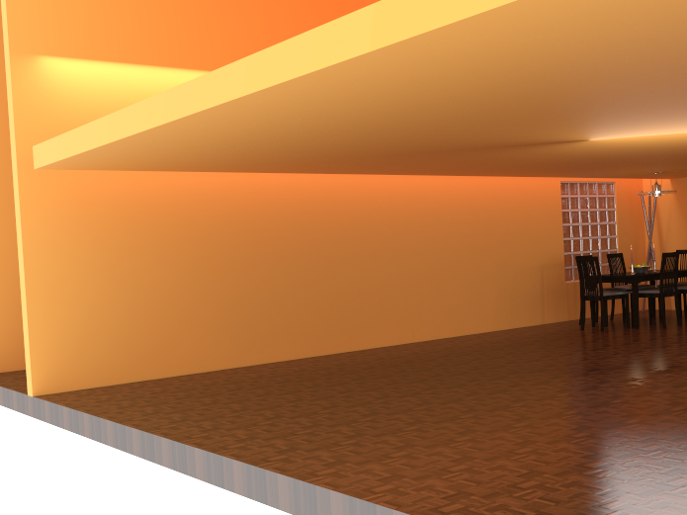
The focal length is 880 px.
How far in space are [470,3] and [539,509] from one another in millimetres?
1796

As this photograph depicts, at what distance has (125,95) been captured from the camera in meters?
7.46

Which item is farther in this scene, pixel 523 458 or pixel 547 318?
pixel 547 318

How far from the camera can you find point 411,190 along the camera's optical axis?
30.2ft

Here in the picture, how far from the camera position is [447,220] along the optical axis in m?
9.50

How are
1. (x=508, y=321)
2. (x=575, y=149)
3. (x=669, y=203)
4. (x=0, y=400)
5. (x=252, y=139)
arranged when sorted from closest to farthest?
1. (x=252, y=139)
2. (x=575, y=149)
3. (x=0, y=400)
4. (x=508, y=321)
5. (x=669, y=203)

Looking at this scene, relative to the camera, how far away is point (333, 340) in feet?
28.2

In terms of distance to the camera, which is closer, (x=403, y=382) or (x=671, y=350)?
(x=403, y=382)

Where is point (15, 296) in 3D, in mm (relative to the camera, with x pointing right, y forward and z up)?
(-3224, 8869, -384)

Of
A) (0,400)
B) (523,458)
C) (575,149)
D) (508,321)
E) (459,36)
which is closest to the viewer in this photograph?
(459,36)

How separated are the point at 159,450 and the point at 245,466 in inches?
39.5

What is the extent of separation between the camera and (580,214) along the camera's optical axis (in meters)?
10.8

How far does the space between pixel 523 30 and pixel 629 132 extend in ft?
11.0

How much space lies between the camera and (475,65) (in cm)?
359

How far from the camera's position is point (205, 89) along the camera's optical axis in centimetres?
435

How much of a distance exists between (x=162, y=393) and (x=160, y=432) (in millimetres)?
1551

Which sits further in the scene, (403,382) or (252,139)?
(403,382)

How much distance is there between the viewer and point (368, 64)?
3486mm

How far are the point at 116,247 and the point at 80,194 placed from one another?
20.2 inches

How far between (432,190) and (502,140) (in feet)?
10.5

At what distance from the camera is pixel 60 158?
20.1ft

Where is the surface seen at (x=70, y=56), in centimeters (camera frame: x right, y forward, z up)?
(-217, 721, 160)

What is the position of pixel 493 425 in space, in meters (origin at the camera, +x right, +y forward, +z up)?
(0.81, 4.69, -0.91)
